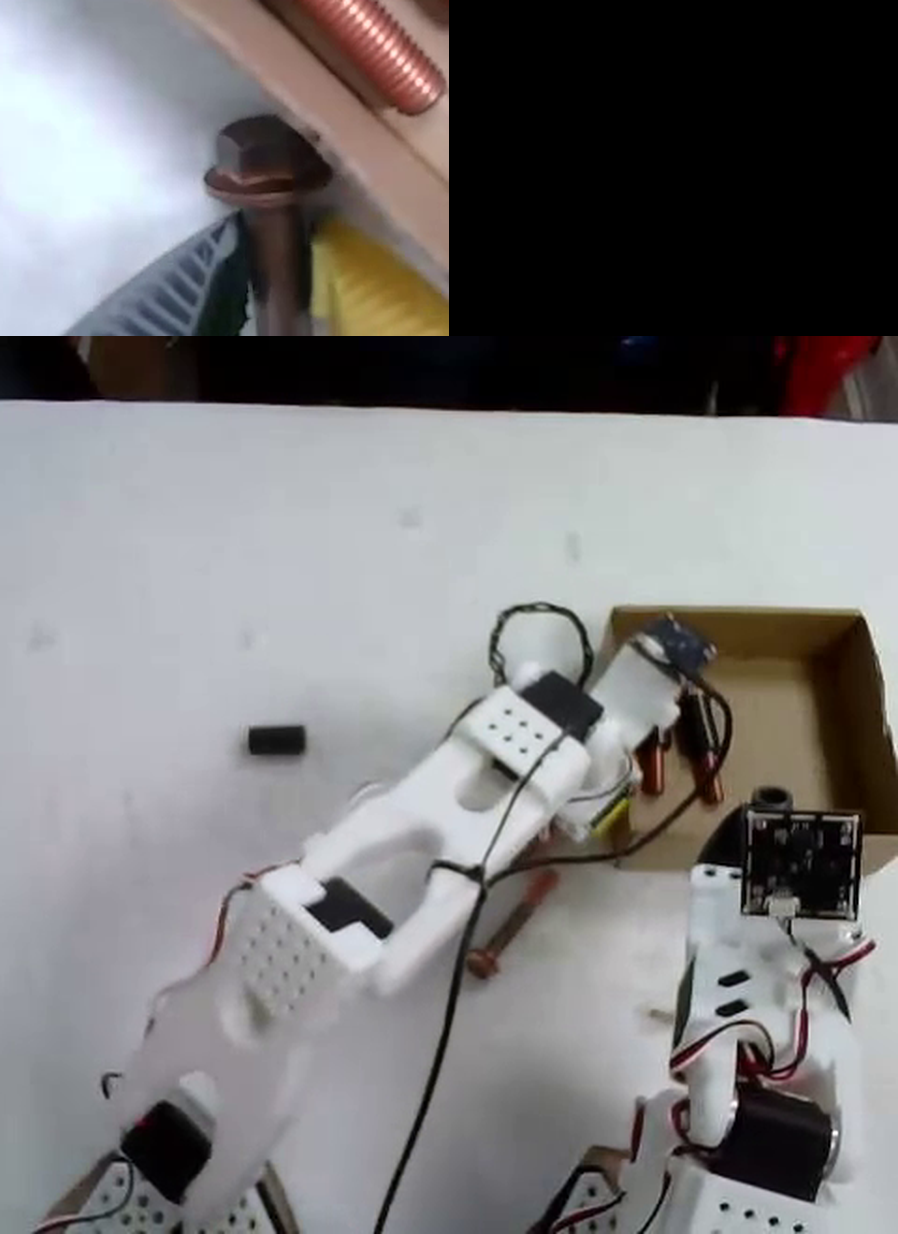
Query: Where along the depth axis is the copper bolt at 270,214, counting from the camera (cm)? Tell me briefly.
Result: It's about 12.0 cm away.
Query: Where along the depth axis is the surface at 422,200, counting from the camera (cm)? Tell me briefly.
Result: It's about 10.4 cm away.
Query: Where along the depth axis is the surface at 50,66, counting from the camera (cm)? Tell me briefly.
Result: It's about 14.1 cm away.
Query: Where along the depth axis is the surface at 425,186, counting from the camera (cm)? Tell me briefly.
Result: It's about 11.4 cm away.
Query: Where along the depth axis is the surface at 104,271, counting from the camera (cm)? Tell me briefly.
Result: It's about 14.8 cm away.
